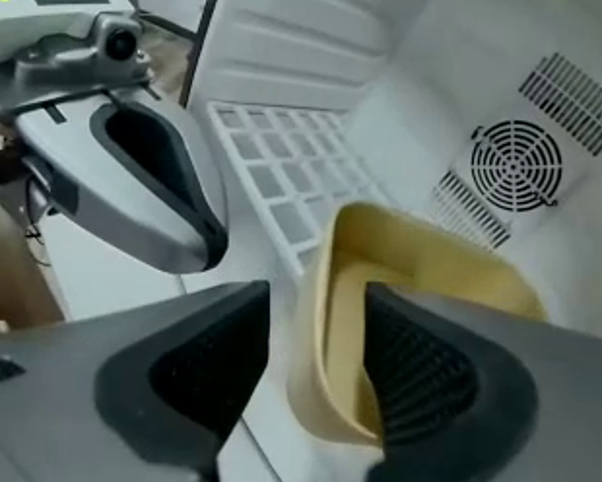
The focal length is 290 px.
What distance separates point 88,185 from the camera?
101mm

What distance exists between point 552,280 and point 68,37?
385 millimetres

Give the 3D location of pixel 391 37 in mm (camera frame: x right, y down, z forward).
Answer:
(94, -203, 241)

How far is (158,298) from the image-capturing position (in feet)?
1.148

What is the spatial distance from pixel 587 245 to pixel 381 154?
228mm

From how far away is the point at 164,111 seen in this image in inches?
5.81

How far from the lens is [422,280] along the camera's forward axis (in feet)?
0.507

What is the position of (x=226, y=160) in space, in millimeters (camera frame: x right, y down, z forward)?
(-55, -56, 204)

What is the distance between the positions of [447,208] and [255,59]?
23.7 centimetres

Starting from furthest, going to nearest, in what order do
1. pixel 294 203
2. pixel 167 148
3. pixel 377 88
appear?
1. pixel 377 88
2. pixel 294 203
3. pixel 167 148

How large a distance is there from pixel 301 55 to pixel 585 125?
0.821ft

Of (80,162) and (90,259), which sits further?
(90,259)

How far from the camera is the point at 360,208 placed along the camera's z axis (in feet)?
0.455

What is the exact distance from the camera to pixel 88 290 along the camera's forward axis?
0.316 metres

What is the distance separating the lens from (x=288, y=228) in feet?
0.601

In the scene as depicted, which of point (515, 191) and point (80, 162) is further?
point (515, 191)

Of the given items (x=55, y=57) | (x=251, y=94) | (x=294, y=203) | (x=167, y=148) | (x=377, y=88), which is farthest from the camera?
(x=377, y=88)

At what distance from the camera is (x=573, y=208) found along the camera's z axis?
0.619ft

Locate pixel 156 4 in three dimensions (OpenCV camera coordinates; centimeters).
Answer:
(-143.9, -208.0, 199.6)

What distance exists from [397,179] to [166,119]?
0.254m

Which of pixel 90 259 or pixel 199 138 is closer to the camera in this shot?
pixel 199 138

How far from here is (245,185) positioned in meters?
0.190

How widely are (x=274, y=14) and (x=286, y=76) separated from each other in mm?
64
